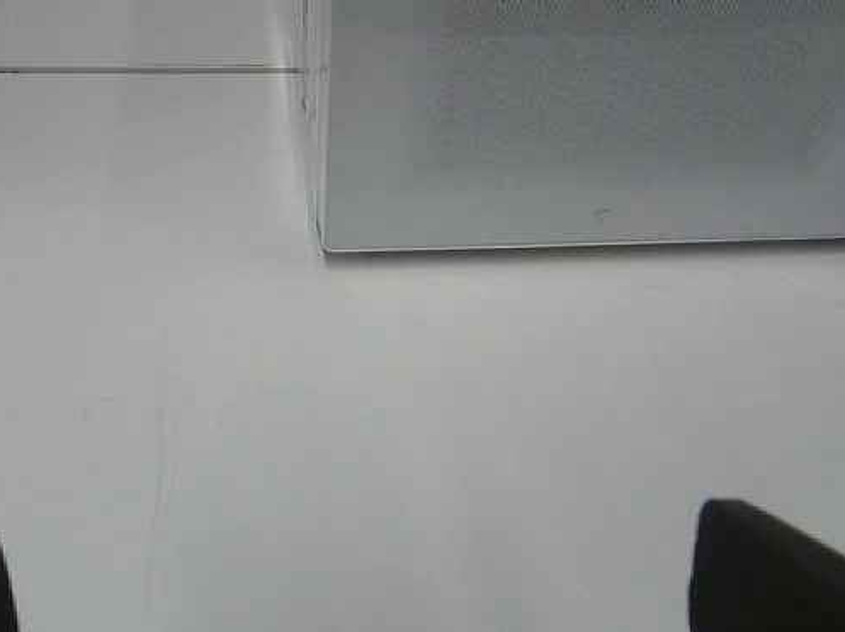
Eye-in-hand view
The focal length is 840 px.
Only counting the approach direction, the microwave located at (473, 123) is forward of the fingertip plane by 0.375 meters.
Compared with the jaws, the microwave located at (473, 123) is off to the right.
